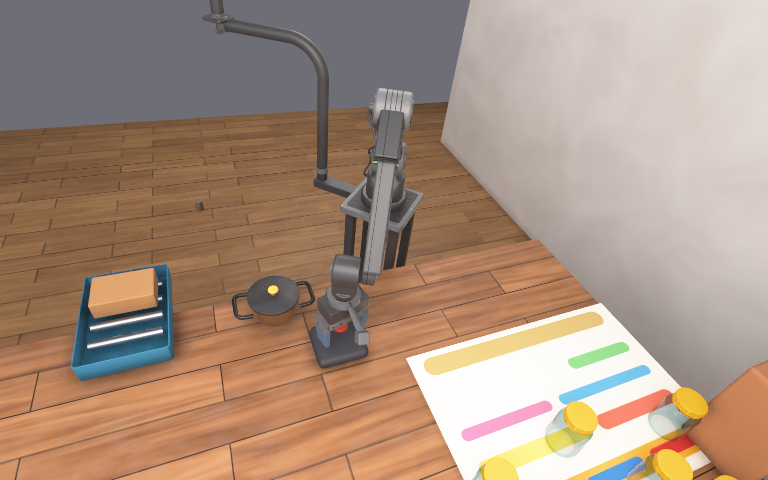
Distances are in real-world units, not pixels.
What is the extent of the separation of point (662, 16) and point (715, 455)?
1.615 meters

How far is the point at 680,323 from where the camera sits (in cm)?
184.2

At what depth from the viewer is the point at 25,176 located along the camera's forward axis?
2603 mm

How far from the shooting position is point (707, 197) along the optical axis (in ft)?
5.430

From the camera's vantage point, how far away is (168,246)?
228.5 centimetres

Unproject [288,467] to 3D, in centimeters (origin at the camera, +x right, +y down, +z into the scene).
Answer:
(-17.8, 42.3, 80.0)

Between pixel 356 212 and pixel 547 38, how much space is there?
68.31 inches

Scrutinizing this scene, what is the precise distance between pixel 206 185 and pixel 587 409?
2.520 metres

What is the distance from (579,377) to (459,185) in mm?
2143

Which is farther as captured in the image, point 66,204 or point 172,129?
point 172,129

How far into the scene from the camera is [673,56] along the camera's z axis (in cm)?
168.6

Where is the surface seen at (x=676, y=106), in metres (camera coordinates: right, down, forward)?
(1.162, -0.530, 1.707)

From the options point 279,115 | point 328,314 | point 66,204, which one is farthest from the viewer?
point 279,115

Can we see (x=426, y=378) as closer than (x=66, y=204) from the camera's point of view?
Yes

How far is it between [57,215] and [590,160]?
2855 millimetres

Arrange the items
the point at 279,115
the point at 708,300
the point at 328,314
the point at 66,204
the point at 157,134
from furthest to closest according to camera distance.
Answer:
1. the point at 279,115
2. the point at 157,134
3. the point at 66,204
4. the point at 708,300
5. the point at 328,314

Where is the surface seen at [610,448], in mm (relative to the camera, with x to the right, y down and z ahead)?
(468, 431, 888)

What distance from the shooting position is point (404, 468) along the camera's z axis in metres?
0.820

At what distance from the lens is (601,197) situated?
6.941 feet

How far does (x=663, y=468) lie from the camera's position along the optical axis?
75.6 cm

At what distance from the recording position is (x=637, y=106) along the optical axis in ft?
6.104

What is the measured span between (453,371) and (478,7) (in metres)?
2.564

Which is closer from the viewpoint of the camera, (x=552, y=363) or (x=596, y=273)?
(x=552, y=363)
